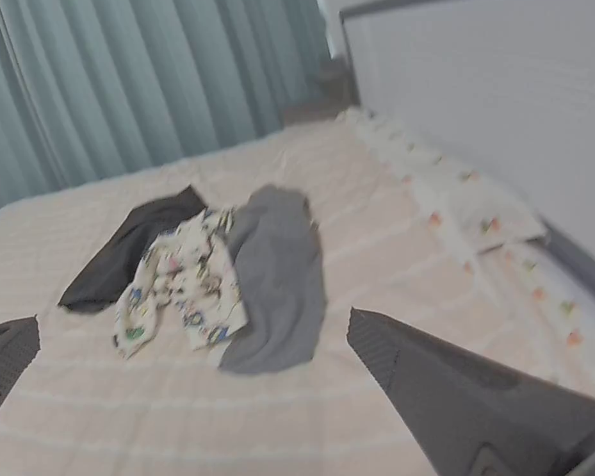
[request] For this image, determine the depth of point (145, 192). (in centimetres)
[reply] 116.7
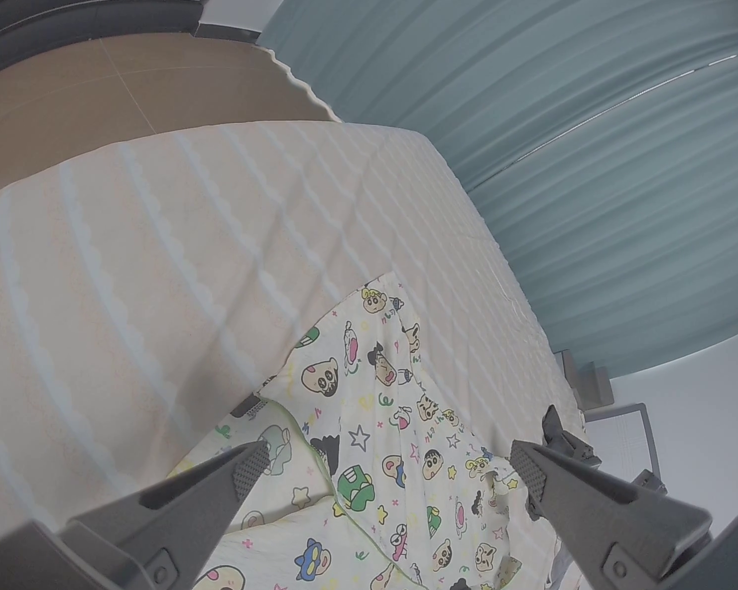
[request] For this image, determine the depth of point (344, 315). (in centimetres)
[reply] 33.4
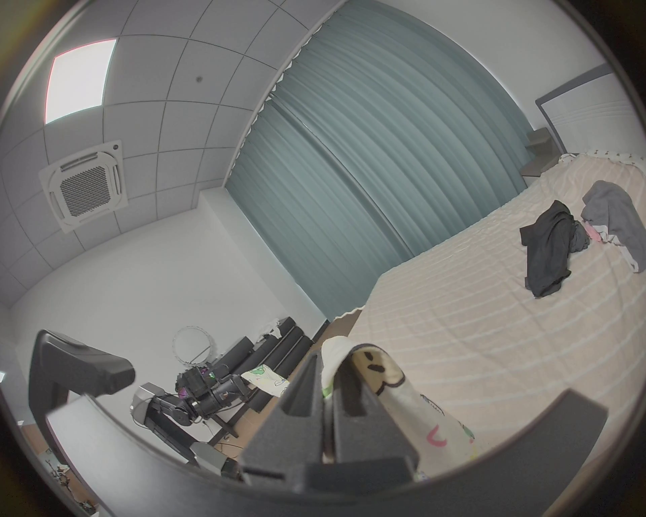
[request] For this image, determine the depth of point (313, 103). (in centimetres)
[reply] 146.6
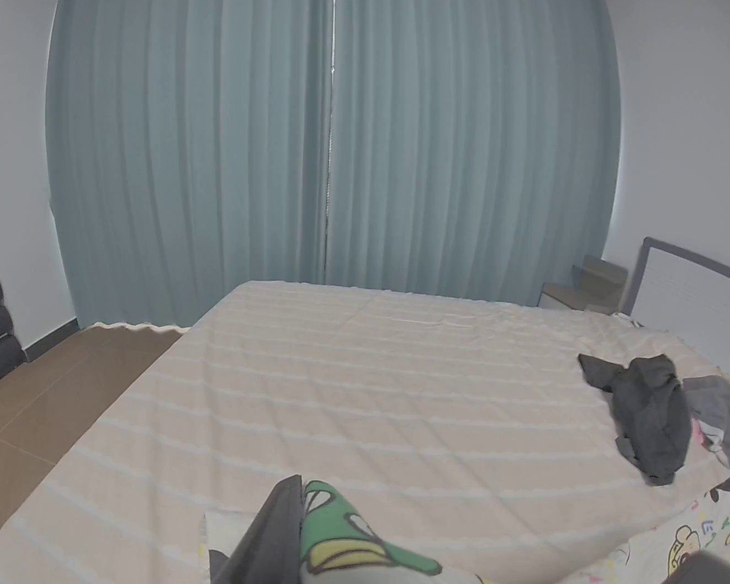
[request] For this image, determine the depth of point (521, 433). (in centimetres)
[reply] 47.0
